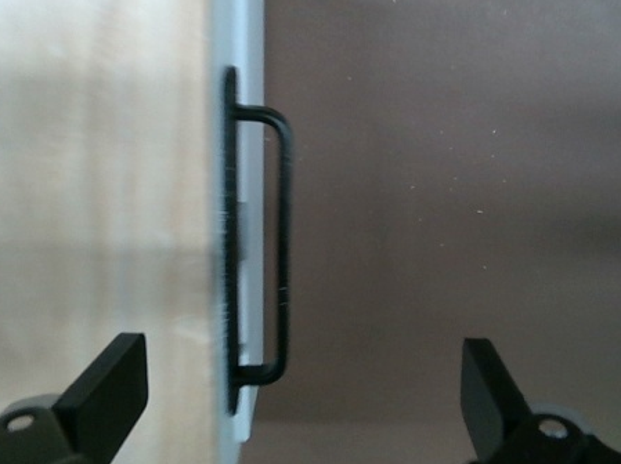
Q: Which way should the end effector shift to line up with the handle @ (269, 373), left or right?
1. left
2. right
A: 1.
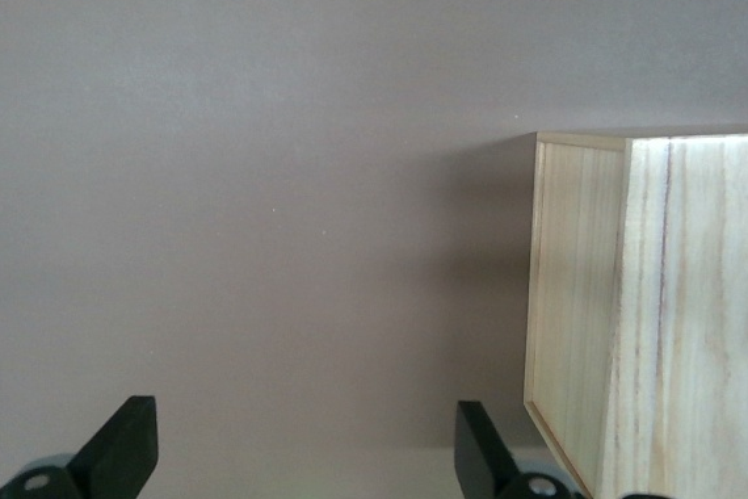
Q: Which way should the end effector shift to line up with the block @ (639, 370), left or right?
1. left
2. right
A: 2.
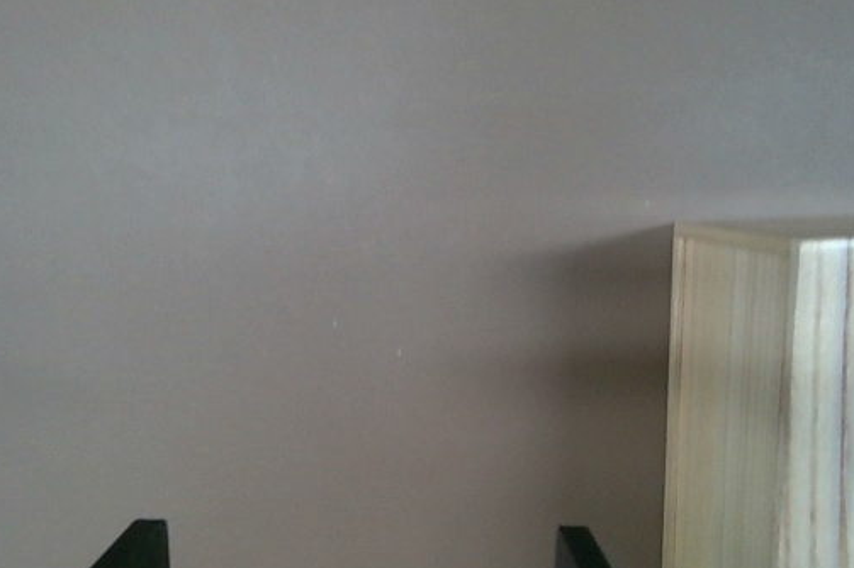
Q: Which way should the end effector shift to line up with the block @ (803, 516), left or right?
1. left
2. right
A: 2.
